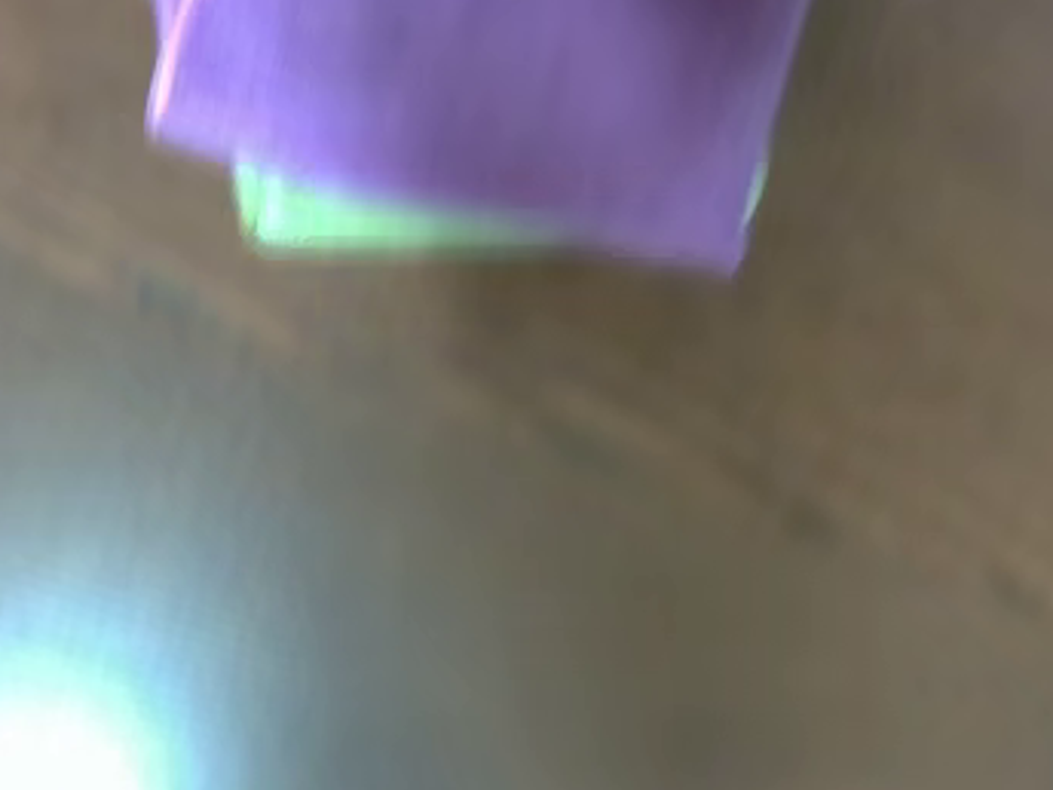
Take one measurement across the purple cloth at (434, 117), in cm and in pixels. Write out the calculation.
Real size ≈ 16.1 cm
Edges: (151, 117), (772, 117)
Apparent size = 772 − 151 = 621 px
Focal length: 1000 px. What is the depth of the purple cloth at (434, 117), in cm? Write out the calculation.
Depth = focal length × real size / apparent size = 1000 × 16.1 / 621 = 25.9 cm
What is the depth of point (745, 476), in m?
0.338
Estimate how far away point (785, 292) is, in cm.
33.4
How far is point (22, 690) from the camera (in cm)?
29.8
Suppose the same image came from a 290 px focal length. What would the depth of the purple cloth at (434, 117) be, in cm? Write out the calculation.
Depth = focal length × real size / apparent size = 290 × 16.1 / 621 = 7.5 cm
